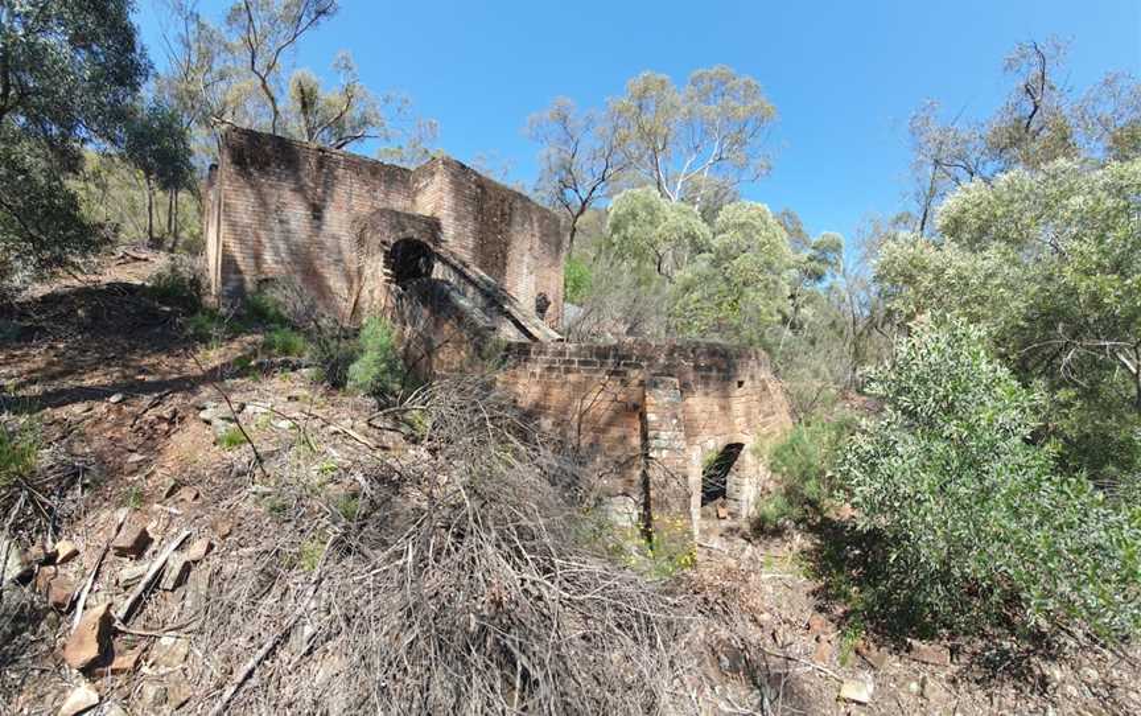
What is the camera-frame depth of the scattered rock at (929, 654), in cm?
413.7
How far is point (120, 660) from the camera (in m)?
2.621
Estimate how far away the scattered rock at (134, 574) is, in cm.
297.9
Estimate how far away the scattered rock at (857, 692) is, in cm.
374.0
